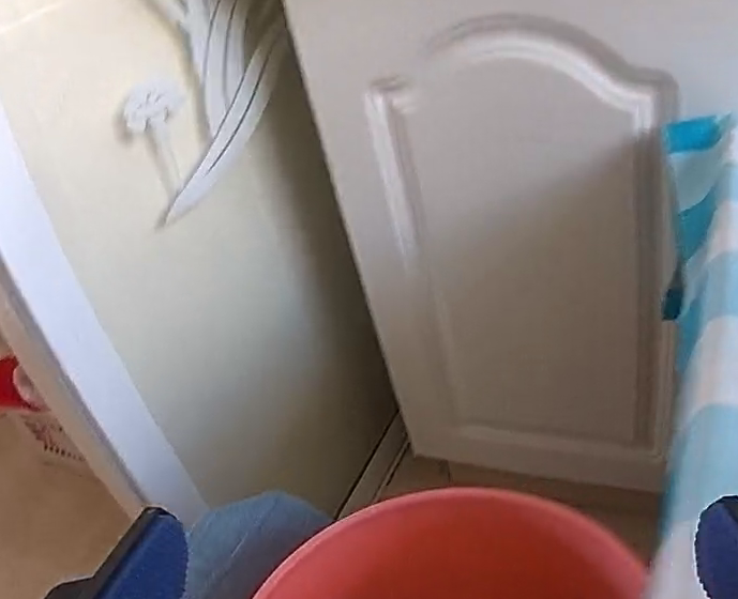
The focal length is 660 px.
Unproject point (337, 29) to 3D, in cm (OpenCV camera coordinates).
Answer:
(-3.2, -24.0, 55.0)

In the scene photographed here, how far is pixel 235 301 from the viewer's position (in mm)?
681

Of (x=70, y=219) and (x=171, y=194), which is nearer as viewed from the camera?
(x=70, y=219)

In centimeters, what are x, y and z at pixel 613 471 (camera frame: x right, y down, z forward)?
(29.0, 20.6, 72.8)

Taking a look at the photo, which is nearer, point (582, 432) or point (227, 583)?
point (227, 583)

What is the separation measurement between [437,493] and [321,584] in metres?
0.079

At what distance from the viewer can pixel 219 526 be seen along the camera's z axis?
14.96 inches

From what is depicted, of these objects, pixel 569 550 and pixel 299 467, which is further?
pixel 299 467

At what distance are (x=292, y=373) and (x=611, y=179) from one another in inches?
17.07

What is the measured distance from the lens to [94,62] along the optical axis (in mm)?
494

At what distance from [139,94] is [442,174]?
28.6cm

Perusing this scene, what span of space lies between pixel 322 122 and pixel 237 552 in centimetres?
40.5

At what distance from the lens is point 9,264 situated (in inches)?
16.30

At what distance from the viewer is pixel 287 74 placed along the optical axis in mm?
693

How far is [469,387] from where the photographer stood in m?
0.756

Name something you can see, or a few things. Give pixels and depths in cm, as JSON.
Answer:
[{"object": "bin", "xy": [344, 594], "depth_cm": 33.3}]

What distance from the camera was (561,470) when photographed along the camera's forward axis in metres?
0.768

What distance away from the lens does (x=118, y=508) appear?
1098mm
